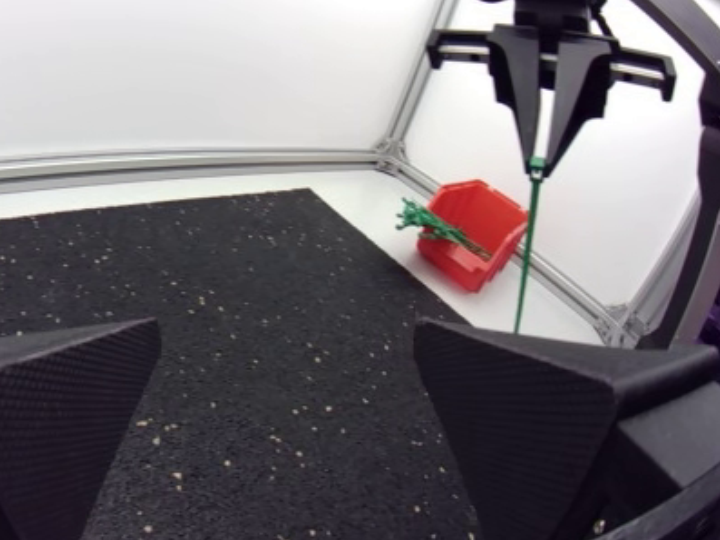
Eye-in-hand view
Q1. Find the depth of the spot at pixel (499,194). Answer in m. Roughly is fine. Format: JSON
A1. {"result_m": 0.79}

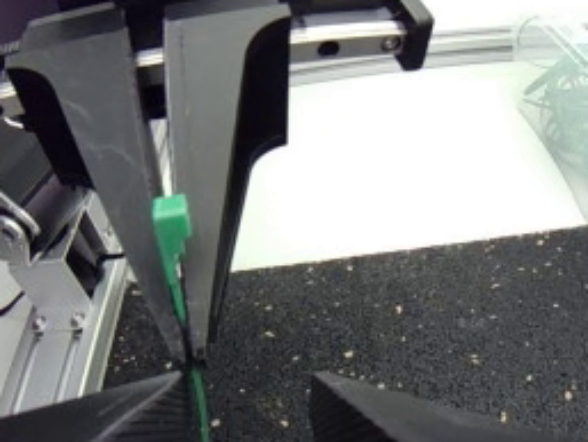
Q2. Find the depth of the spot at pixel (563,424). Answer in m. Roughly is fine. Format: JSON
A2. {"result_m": 0.29}

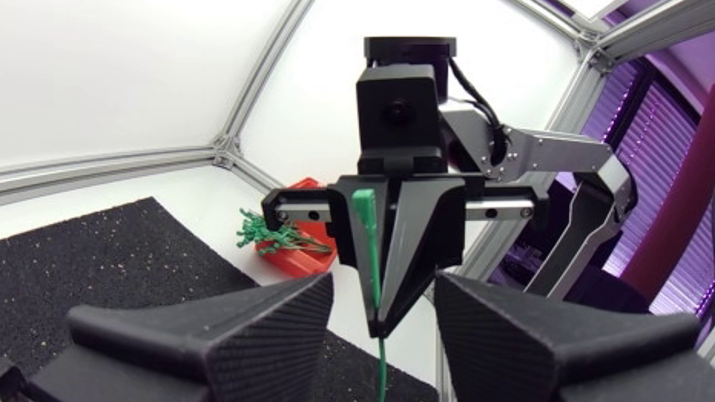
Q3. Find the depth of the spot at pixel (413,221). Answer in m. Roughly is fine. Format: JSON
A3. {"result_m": 0.15}

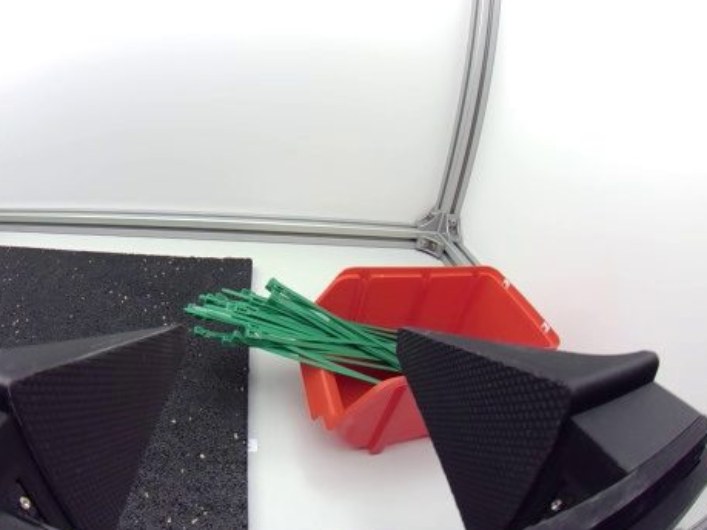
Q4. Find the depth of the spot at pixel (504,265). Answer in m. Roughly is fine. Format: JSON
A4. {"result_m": 0.54}

